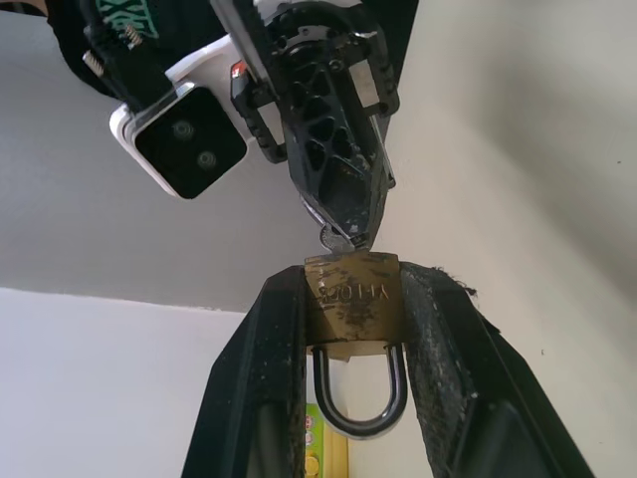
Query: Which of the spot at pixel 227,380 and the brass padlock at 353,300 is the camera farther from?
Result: brass padlock at 353,300
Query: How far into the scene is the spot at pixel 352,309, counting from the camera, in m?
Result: 0.089
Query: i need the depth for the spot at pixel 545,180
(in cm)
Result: 21.6
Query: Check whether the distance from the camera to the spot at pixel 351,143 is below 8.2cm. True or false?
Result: False
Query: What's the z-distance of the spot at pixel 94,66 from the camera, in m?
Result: 0.148
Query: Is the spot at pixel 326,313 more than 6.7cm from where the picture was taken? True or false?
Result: True
